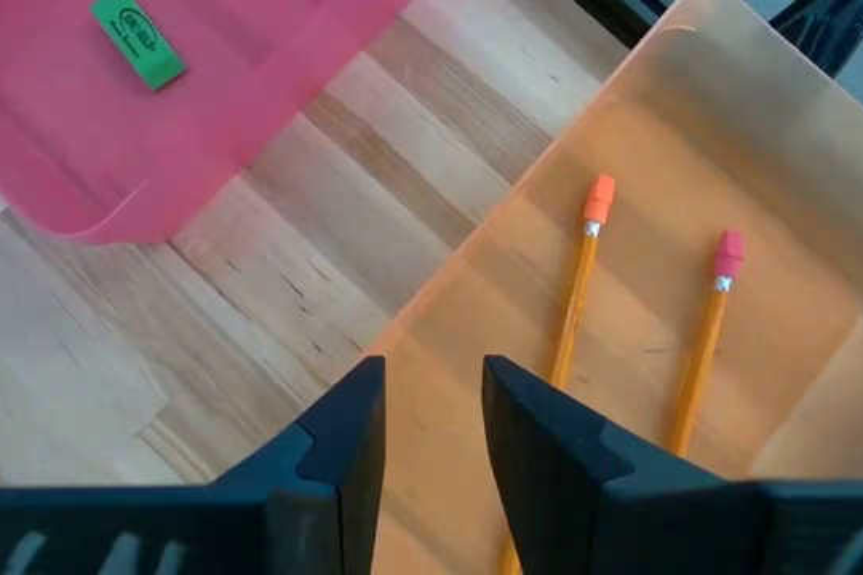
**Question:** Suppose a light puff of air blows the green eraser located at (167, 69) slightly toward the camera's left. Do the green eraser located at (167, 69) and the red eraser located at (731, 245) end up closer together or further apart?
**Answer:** Further apart

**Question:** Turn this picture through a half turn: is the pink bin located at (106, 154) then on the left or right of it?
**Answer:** Right

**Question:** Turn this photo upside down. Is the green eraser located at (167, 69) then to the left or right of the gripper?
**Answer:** Right

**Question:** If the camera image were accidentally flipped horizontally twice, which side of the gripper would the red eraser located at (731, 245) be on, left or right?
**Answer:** Right

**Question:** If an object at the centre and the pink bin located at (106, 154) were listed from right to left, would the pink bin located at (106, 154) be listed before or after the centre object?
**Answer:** After

